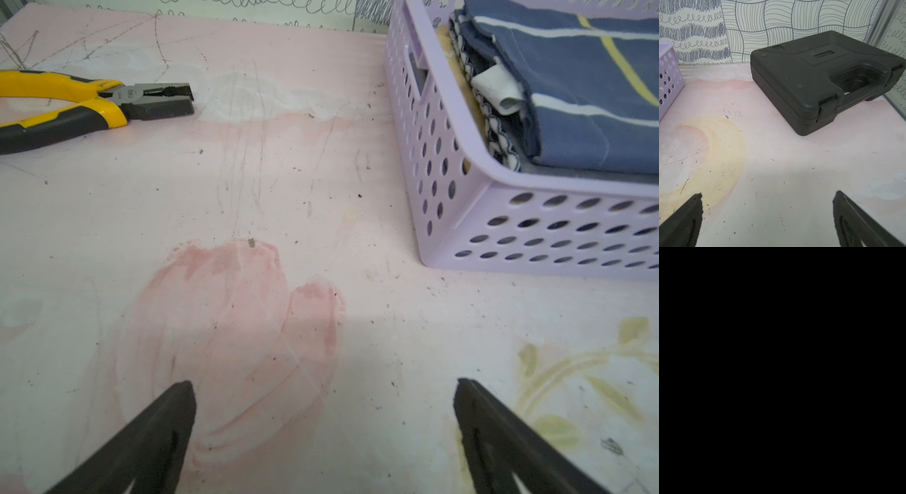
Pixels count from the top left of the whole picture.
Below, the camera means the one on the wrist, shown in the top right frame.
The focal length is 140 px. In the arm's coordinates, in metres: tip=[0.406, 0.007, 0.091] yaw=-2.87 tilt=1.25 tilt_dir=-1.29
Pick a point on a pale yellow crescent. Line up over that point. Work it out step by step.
Pale yellow crescent: at (724, 150)
Where the gripper would land: (767, 226)
Error right in the image ≈ -0.067 m
Error up in the image ≈ 0.091 m
Image right, in the arm's axes = (cos(yaw), sin(yaw)) = (cos(-2.87), sin(-2.87)) = (-0.963, -0.268)
Image up, in the arm's axes = (-sin(yaw), cos(yaw)) = (0.268, -0.963)
Move = error right * image right + error up * image up = -0.067 * (-0.963, -0.268) + 0.091 * (0.268, -0.963) = (0.089, -0.070) m
New position = tip + move = (0.406, 0.007) + (0.089, -0.070) = (0.495, -0.063) m
Length of the move = sqrt(0.089^2 + (-0.070)^2) = 0.113 m
Already lined up (within 0.02 m)? 0.113 >= 0.02, so no
